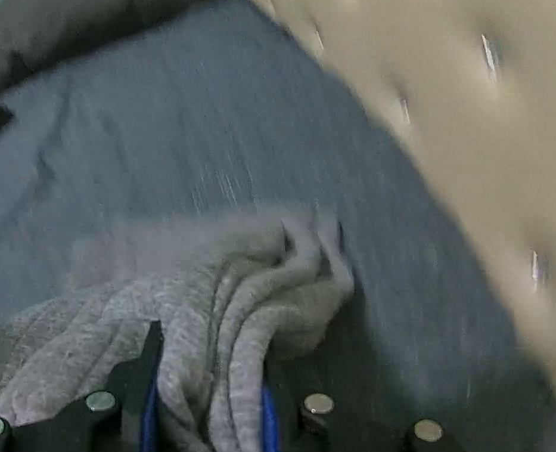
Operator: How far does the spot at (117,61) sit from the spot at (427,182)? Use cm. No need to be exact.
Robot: Roughly 58 cm in a straight line.
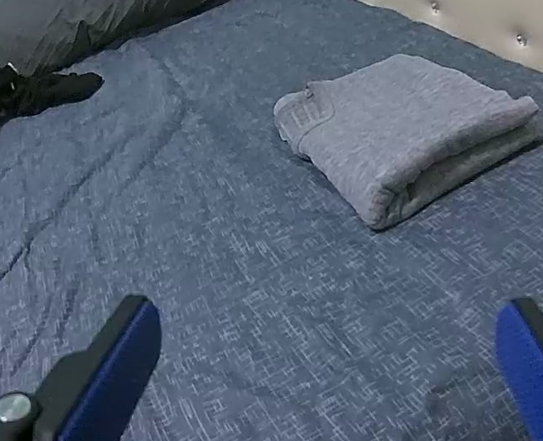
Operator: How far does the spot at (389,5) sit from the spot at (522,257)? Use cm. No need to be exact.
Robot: Roughly 64 cm in a straight line.
